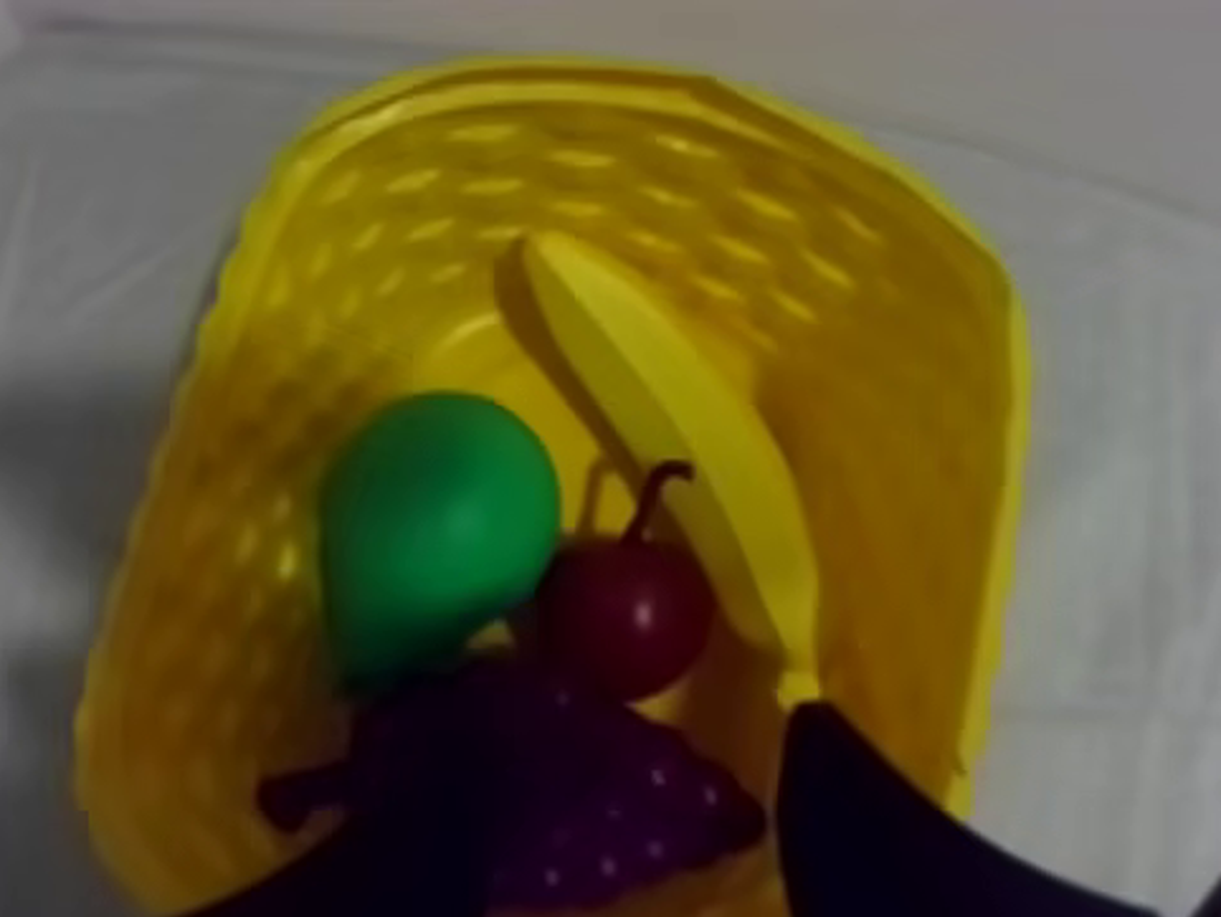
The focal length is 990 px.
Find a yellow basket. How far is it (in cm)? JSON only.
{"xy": [832, 279], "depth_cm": 28.0}
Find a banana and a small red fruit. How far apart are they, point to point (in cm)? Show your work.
Banana: pixel (682, 419), depth ≈ 28.8 cm
Small red fruit: pixel (624, 599), depth ≈ 26.8 cm
Offset across the image ≈ 5.3 cm
Depth offset = 28.8 − 26.8 = 2.0 cm
Total distance = √(offset across the image² + depth offset²) = √(5.3² + 2.0²) = 5.7 cm
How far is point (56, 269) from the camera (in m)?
0.342
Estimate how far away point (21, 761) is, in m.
0.292
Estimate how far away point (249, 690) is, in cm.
24.5
